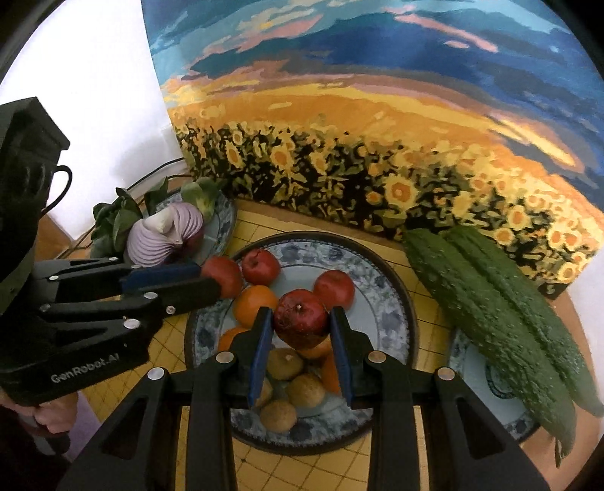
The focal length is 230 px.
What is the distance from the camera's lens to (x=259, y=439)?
11.6 cm

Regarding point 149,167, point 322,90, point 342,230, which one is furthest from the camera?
point 149,167

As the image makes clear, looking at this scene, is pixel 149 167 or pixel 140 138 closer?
pixel 140 138

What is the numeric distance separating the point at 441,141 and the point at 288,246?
151mm

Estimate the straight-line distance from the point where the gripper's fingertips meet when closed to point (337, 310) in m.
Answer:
0.025

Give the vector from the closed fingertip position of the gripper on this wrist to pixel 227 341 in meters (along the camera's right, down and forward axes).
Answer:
(-0.051, 0.021, 0.010)

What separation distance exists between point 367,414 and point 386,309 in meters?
0.079

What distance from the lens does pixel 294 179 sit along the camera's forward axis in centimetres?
21.6

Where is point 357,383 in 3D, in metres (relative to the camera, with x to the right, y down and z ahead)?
(0.019, 0.045, 0.070)

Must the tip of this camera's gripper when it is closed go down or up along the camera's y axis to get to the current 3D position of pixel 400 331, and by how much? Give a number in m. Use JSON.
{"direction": "down", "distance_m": 0.019}

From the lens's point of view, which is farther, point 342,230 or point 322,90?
point 342,230

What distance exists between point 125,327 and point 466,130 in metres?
0.211

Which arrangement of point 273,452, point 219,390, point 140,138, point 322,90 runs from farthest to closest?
point 140,138 > point 322,90 > point 273,452 > point 219,390

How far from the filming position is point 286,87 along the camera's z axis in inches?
5.72

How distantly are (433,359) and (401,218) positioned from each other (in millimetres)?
121

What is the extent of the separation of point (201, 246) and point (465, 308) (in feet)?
0.790

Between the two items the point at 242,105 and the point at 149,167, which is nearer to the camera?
the point at 242,105

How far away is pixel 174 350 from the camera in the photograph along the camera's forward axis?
17.6 cm

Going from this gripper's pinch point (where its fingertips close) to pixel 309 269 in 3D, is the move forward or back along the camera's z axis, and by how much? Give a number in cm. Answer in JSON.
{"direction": "forward", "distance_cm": 6.8}

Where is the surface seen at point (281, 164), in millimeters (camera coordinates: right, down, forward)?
(-21, -85, 209)

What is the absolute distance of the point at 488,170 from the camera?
115 millimetres

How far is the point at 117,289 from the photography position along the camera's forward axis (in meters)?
0.114

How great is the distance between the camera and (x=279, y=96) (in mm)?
153

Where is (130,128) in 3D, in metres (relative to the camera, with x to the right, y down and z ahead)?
(-0.274, -0.197, 0.252)

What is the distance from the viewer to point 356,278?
0.602 ft

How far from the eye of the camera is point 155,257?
17.9 centimetres

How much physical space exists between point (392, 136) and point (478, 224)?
9.9 centimetres
